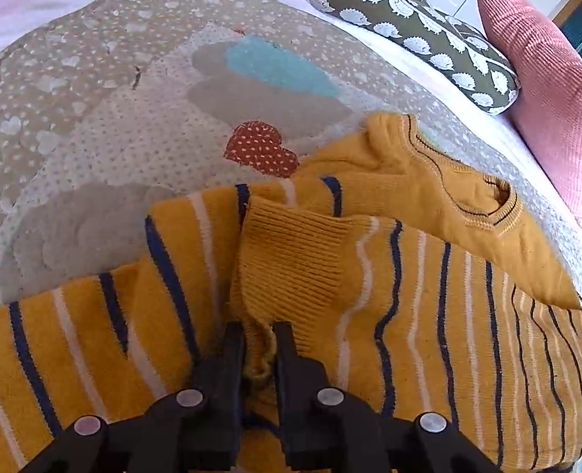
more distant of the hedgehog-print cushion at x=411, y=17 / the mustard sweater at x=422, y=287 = The hedgehog-print cushion
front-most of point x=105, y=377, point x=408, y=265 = Point x=105, y=377
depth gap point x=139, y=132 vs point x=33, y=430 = 7.8 cm
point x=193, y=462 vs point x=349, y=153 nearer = Point x=193, y=462
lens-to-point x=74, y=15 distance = 17.1 cm
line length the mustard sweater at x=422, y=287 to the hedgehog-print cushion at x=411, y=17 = 38.6 cm
